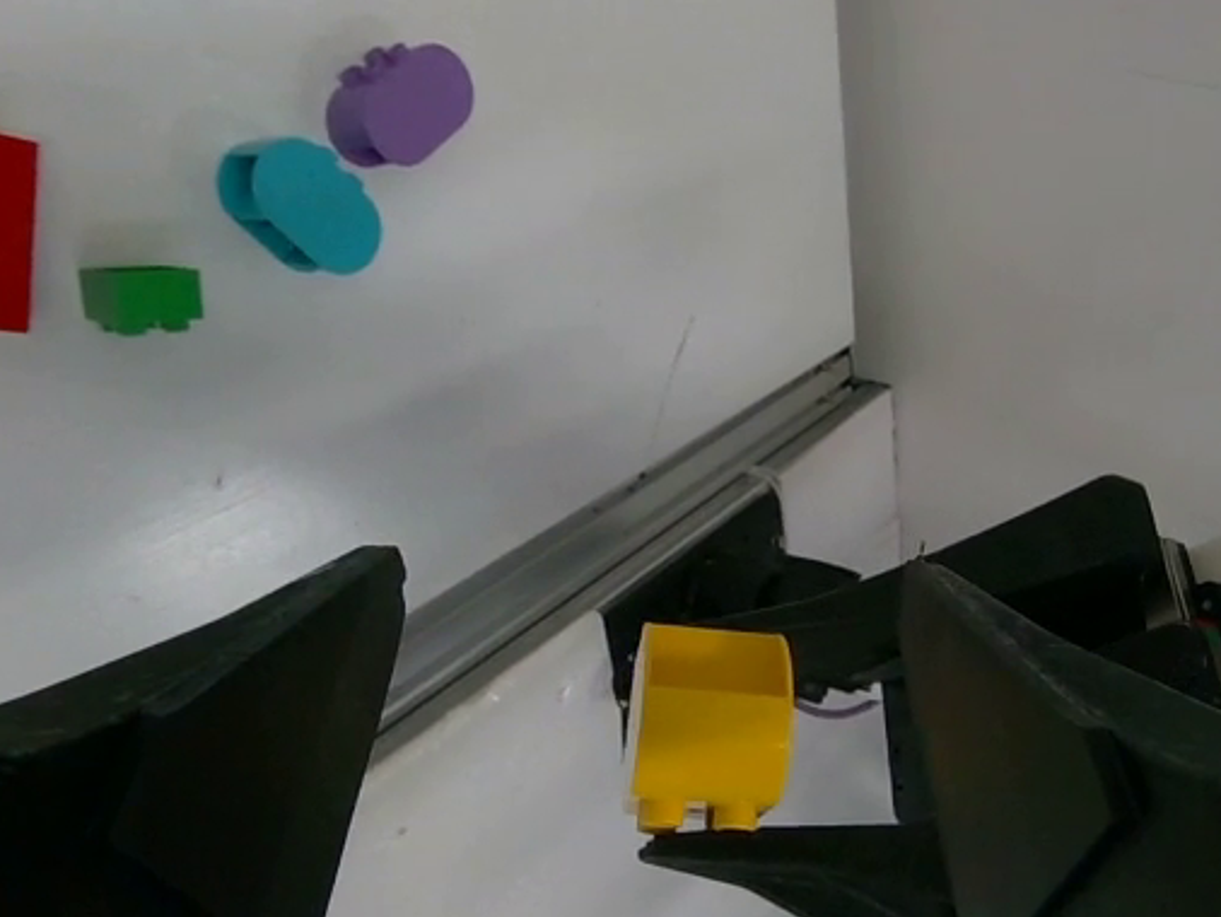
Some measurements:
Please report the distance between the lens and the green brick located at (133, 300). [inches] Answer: I'd estimate 13.4 in.
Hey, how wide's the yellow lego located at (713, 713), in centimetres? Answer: About 3.5 cm, judging by the image.
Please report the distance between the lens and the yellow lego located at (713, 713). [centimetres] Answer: It's roughly 20.1 cm from the lens.
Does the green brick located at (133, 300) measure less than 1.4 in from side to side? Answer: Yes
